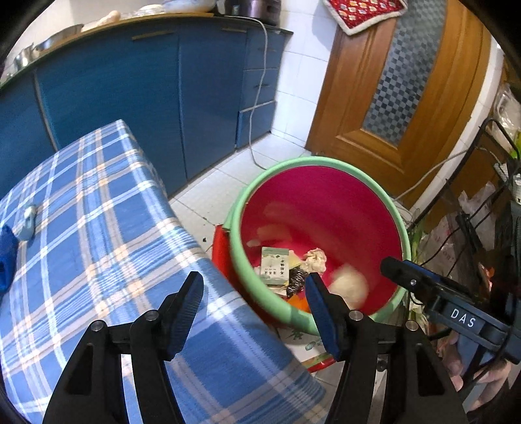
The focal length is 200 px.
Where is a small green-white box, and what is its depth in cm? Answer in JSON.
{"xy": [275, 266], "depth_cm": 39.3}
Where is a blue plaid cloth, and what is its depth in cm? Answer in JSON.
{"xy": [98, 261], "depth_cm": 13.7}
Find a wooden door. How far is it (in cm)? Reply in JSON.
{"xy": [391, 98], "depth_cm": 74.2}
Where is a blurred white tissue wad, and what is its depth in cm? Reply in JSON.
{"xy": [348, 284], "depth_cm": 35.9}
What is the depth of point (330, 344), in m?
0.07
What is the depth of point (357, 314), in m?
0.07
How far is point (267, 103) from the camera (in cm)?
111.2
